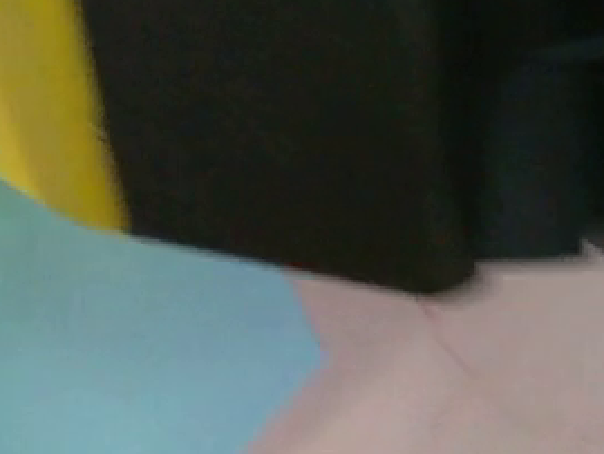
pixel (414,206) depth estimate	8 cm
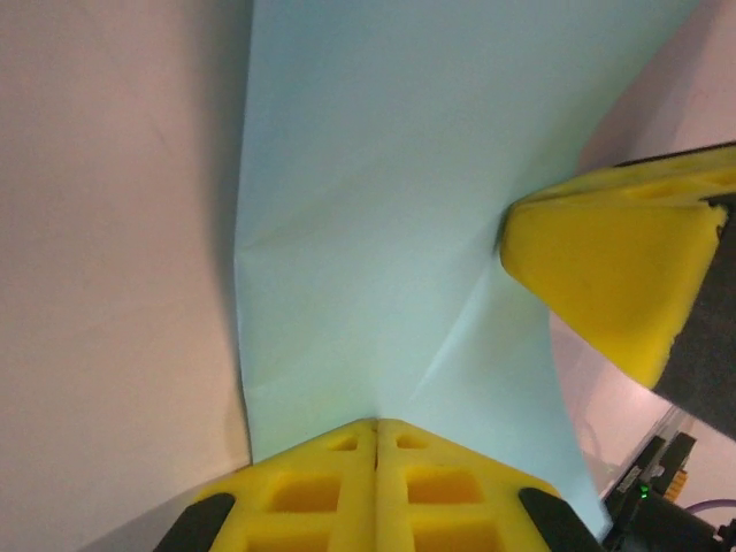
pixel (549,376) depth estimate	15 cm
